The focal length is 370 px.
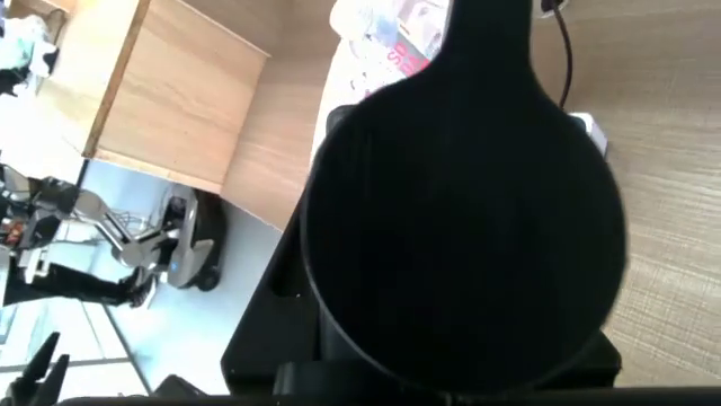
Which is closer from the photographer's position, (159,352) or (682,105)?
(682,105)

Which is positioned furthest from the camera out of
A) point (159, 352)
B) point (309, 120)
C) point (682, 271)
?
point (159, 352)

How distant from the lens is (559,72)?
16.07 inches

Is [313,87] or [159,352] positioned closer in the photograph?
[313,87]

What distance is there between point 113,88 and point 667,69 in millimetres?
803

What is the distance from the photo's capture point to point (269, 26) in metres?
0.802

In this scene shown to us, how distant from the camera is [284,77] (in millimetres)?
762

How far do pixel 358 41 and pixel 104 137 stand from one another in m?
0.563

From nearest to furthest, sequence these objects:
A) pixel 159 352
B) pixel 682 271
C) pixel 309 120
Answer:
pixel 682 271
pixel 309 120
pixel 159 352

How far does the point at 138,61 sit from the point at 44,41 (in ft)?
3.081

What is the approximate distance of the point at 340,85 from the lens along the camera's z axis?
494 millimetres

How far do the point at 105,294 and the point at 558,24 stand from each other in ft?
8.130

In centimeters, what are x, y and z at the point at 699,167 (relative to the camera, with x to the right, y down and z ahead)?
(28.7, -2.8, 30.8)

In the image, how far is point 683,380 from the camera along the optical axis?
0.285 m

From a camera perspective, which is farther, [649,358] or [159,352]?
[159,352]

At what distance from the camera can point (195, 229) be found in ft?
5.920

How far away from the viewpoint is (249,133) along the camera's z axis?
0.807m

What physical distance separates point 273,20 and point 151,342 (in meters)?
2.189

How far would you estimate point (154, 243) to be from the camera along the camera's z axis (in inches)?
71.21

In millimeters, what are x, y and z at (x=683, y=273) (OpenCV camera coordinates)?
(266, 60, 299)

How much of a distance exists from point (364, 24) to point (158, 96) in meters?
0.538

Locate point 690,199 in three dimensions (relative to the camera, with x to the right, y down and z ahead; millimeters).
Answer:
(278, -1, 307)

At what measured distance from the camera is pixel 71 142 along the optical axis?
28.72 inches
